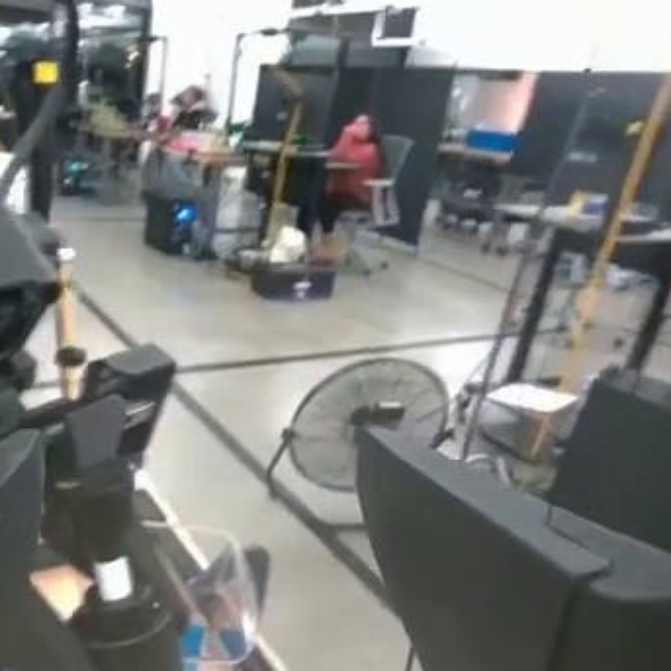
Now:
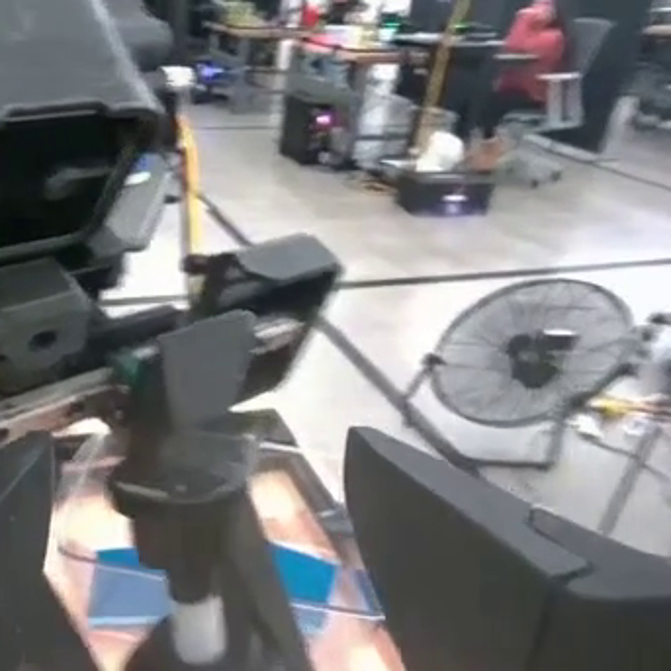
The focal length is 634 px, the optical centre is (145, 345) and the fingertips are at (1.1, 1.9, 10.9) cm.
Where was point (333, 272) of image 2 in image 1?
[173, 367]
